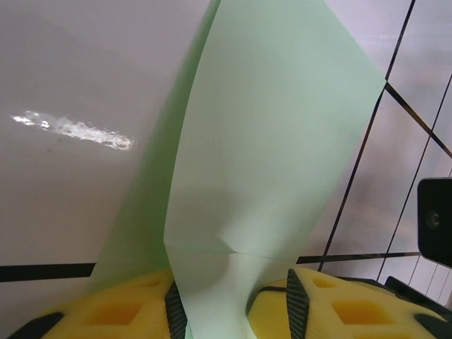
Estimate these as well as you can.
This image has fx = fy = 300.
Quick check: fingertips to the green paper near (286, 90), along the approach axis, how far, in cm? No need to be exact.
4 cm
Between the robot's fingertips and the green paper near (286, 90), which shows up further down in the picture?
the robot's fingertips
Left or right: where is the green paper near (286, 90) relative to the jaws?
right
